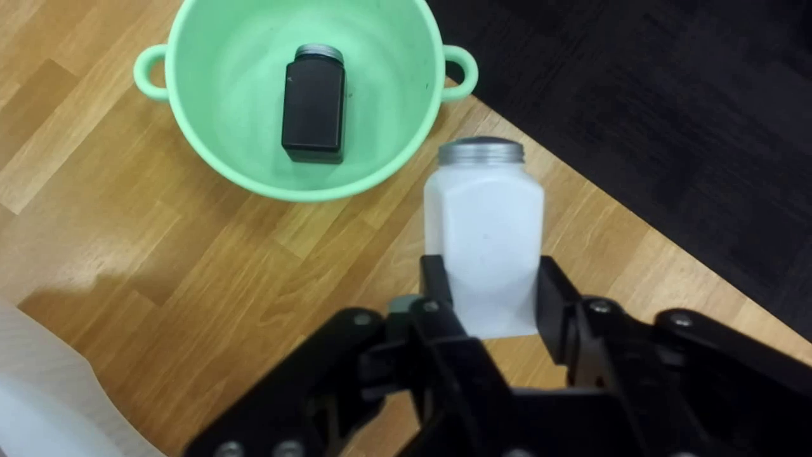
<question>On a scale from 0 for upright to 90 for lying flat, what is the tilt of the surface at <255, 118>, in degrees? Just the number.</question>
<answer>88</answer>
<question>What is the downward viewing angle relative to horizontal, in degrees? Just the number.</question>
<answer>82</answer>
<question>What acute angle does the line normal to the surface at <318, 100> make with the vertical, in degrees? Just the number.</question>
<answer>1</answer>
